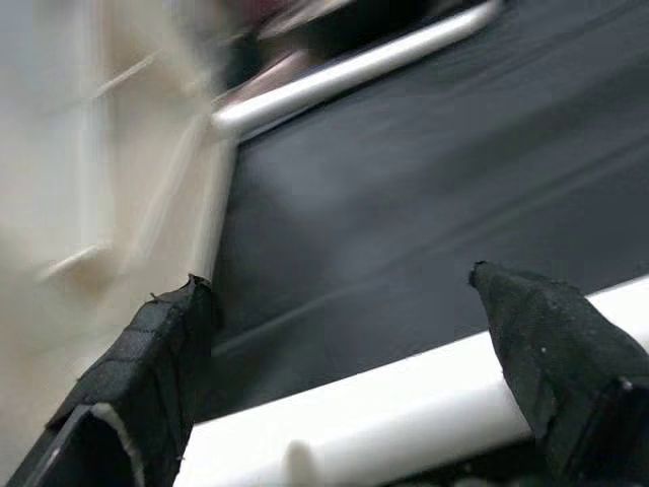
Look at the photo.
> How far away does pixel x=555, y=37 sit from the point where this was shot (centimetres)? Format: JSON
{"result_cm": 46.5}
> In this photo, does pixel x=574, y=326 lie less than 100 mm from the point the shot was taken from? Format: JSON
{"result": true}
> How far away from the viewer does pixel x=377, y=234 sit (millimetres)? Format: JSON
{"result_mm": 292}
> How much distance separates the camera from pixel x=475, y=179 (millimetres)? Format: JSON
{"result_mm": 301}
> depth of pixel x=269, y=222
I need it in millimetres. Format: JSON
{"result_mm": 362}
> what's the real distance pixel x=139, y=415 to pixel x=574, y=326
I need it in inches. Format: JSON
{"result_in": 2.9}
